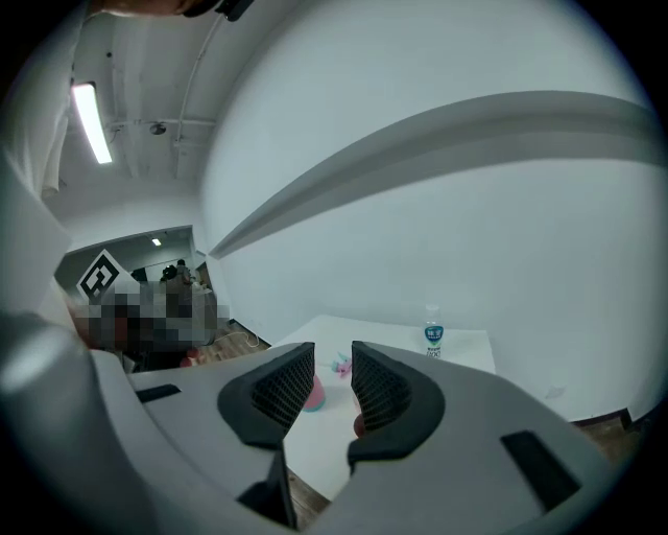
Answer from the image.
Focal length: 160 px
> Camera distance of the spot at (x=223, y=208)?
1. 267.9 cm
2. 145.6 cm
2
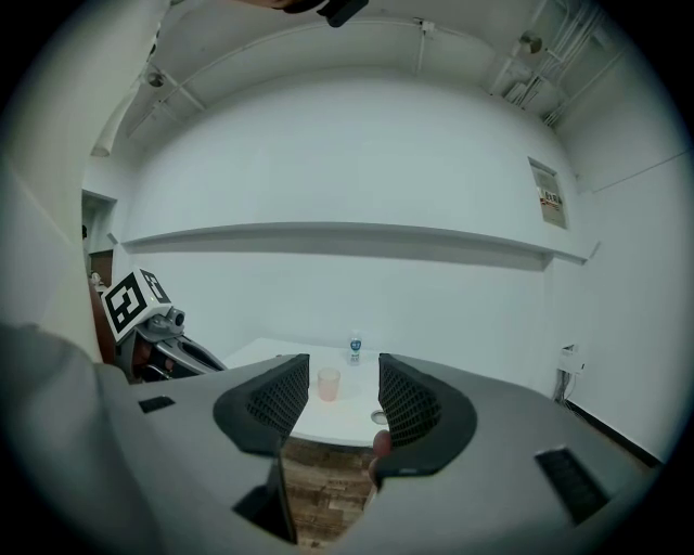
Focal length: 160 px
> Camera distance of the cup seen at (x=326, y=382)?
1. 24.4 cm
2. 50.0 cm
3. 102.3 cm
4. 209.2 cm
2
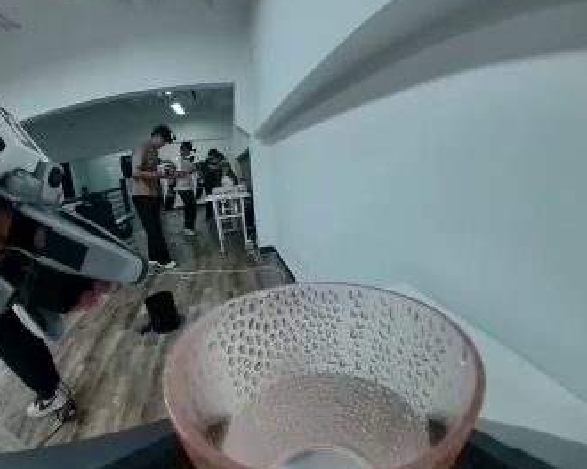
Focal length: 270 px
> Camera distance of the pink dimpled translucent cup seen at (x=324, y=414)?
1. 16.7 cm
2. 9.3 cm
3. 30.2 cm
2
